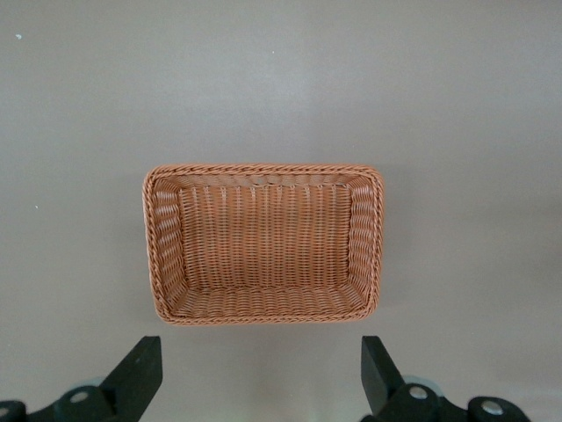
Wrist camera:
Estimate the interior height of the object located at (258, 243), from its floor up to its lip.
Approximately 0.058 meters
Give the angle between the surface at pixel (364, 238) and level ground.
Approximately 68°
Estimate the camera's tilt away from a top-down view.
Approximately 12°
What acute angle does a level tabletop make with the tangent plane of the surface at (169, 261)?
Approximately 66°
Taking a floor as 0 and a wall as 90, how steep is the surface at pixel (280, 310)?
Approximately 67°
